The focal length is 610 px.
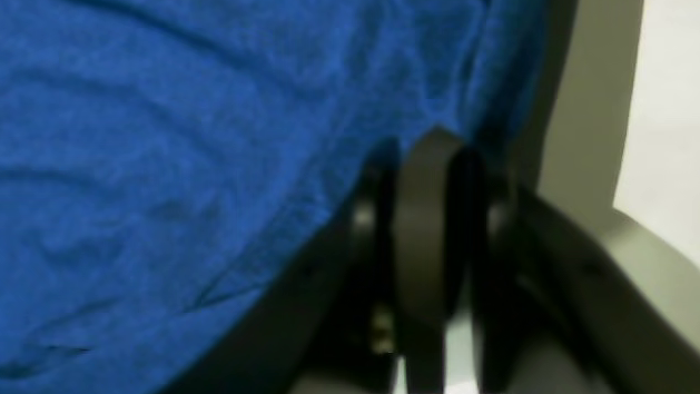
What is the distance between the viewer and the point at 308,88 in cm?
17.7

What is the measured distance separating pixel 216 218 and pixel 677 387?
0.161 metres

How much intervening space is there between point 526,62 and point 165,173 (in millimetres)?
132

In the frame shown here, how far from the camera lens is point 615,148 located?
0.131m

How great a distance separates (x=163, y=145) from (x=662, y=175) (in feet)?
0.526

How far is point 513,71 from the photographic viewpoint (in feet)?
0.432

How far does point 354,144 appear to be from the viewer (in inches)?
6.41

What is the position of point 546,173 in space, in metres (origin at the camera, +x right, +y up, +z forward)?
(0.047, 0.006, 0.140)

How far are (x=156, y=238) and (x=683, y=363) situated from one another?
0.185m

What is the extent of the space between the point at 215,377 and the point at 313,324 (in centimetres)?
1.3

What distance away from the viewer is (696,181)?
0.389ft

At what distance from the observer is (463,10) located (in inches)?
5.53

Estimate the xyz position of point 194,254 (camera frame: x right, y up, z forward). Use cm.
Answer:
(-4.6, -1.8, 20.5)

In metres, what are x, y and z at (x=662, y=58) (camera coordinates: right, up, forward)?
(0.069, 0.031, 0.126)

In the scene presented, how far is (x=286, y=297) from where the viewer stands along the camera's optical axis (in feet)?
0.272

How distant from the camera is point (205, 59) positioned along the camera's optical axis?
8.21 inches

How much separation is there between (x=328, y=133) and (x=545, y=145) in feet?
0.195

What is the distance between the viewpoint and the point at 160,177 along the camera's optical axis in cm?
21.9
